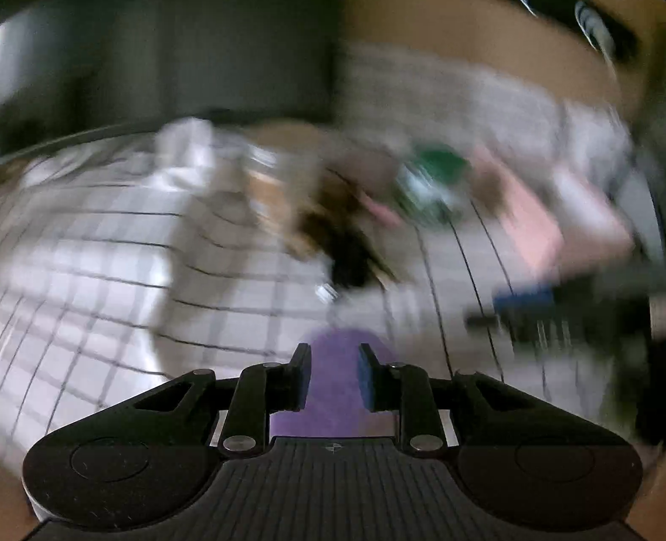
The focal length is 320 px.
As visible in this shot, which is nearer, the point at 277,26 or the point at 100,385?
the point at 100,385

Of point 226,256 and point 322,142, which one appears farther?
point 226,256

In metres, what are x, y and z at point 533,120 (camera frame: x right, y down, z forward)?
(0.328, -0.248, 0.403)

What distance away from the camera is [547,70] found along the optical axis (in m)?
0.35

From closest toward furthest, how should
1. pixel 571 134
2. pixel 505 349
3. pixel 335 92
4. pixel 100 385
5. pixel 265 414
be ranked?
pixel 265 414 < pixel 100 385 < pixel 505 349 < pixel 335 92 < pixel 571 134

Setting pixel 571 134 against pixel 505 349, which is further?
pixel 571 134

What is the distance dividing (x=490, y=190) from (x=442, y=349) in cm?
25.8

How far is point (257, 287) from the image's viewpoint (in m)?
0.29

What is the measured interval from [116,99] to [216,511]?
45.5 cm

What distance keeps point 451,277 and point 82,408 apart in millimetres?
371

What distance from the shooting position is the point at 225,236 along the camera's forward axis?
32.8 cm

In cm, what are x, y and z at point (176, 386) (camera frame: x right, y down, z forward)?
(-4.5, 3.3, 7.9)

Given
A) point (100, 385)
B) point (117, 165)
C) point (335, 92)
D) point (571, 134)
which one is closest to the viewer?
point (100, 385)

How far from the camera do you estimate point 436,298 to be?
29.4 cm

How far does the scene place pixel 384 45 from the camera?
378 mm

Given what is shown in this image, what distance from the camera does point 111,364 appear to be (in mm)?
215

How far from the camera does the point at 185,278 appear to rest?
0.903 feet

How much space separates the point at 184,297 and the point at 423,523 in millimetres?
272

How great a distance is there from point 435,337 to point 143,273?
0.886 feet

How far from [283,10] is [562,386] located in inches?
18.41

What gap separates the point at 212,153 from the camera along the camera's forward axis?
0.30 metres

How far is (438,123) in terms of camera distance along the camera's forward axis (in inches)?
16.57

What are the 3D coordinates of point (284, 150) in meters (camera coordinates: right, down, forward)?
(-0.043, -0.106, 0.265)
